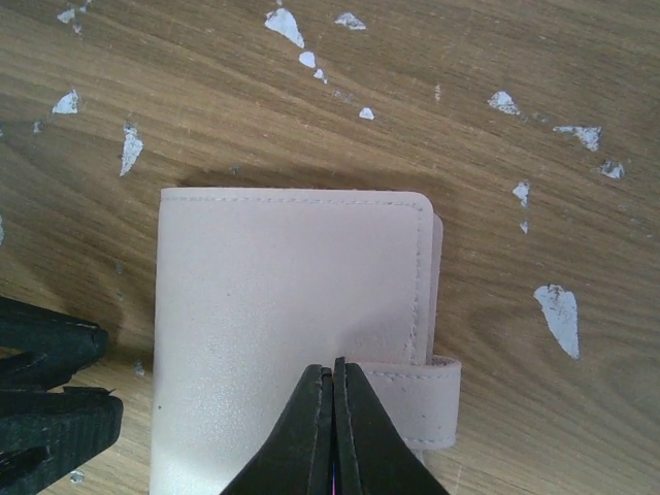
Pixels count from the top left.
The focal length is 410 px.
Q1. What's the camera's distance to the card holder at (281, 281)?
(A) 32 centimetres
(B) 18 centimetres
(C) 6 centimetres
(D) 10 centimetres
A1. (D) 10 centimetres

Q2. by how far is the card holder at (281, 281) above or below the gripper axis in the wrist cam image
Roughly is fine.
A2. 2 centimetres up

